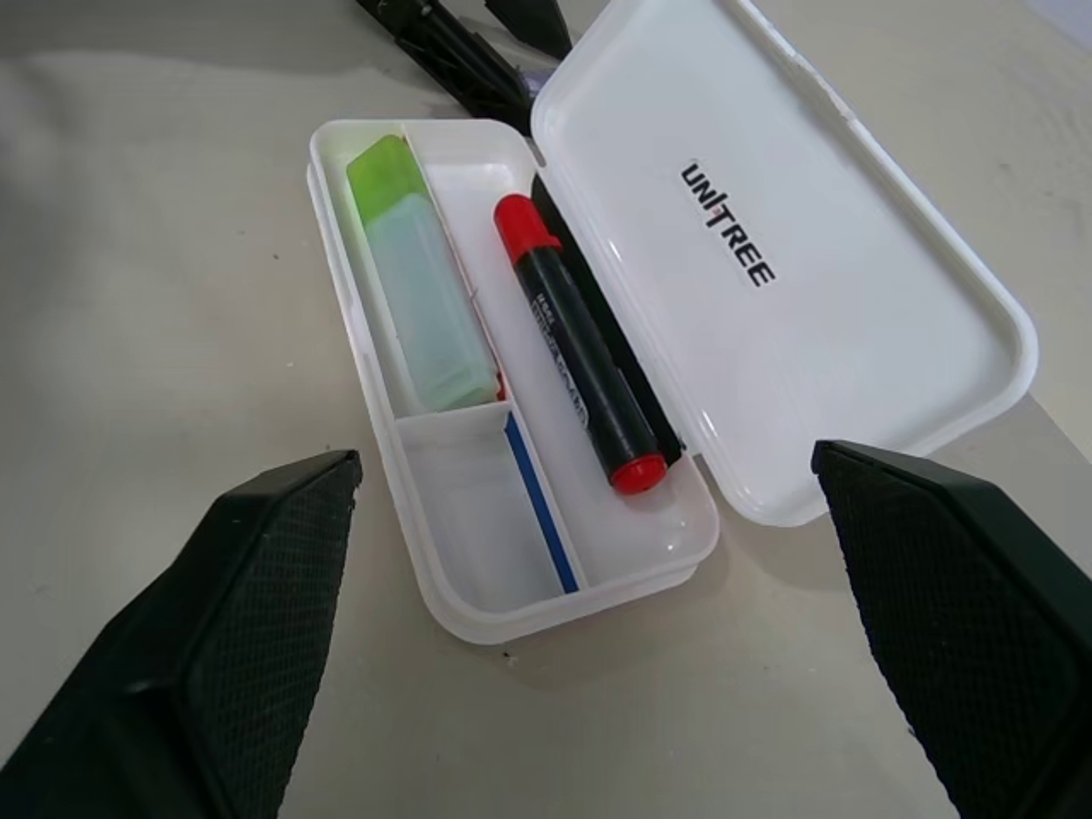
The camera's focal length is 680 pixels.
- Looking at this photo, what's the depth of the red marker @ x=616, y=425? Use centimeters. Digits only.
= 19.7
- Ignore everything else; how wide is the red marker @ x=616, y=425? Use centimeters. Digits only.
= 1.6
